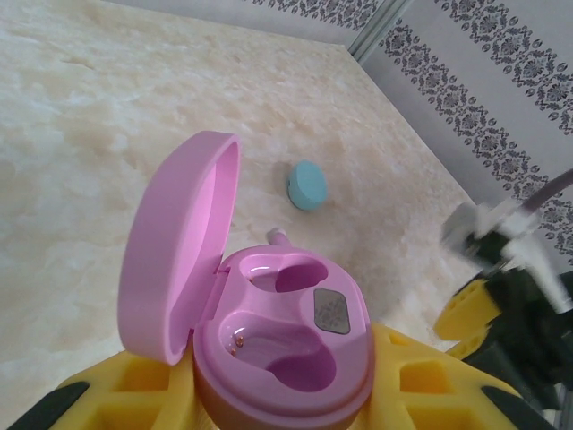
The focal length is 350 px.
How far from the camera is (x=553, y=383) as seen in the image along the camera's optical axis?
21.3cm

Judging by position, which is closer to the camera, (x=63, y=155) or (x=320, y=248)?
(x=63, y=155)

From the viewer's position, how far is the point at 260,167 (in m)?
0.403

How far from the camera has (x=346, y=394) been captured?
2.56 inches

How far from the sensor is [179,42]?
17.99 inches

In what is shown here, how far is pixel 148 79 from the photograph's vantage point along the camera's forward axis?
0.386 m

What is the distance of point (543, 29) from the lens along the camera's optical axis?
607mm

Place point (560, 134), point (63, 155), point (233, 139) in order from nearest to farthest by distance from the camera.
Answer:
point (233, 139) < point (63, 155) < point (560, 134)

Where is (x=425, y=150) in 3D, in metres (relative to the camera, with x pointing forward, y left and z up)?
(0.696, -0.288, 0.135)

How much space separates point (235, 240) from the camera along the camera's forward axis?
32.6cm

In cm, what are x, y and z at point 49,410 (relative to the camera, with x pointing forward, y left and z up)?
(5.6, 3.7, -3.1)

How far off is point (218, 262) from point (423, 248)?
44.1 centimetres

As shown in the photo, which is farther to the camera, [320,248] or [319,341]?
[320,248]

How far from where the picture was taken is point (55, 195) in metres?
0.261

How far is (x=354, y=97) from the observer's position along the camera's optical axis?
25.76 inches

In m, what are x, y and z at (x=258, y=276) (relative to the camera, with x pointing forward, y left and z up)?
(0.100, 0.006, -0.017)

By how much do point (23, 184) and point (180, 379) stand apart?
25.8 cm

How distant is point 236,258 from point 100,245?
0.658ft

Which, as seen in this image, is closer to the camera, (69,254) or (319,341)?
(319,341)

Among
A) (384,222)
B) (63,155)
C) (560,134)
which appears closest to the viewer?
(63,155)

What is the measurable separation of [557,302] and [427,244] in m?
0.281

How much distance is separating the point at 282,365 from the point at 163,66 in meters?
0.420

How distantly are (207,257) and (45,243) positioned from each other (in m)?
0.197
